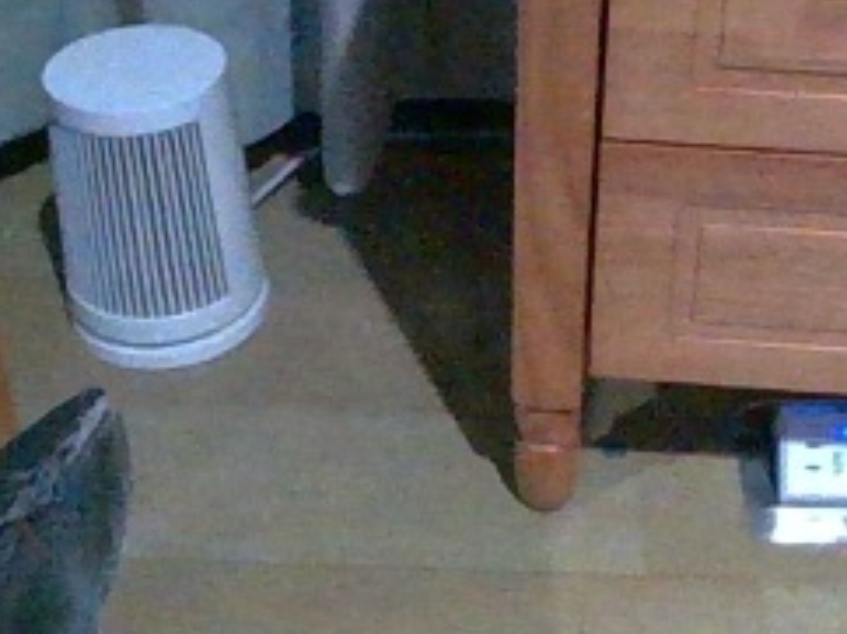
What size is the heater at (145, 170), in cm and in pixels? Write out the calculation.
True size: about 21.9 cm
Endpoints: (120, 30), (180, 364)
Apparent size = sqrt((180 - 120)^2 + (364 - 30)^2) = 339 px
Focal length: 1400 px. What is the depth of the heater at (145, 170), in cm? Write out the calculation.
Depth = focal length * true size / apparent size = 1400 * 21.9 / 339 = 90.4 cm
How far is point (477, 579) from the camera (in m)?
0.763
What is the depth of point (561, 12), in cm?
64.1
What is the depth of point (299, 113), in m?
1.073
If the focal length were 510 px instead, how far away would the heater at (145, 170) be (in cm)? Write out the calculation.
Depth = focal length * true size / apparent size = 510 * 21.9 / 339 = 32.9 cm
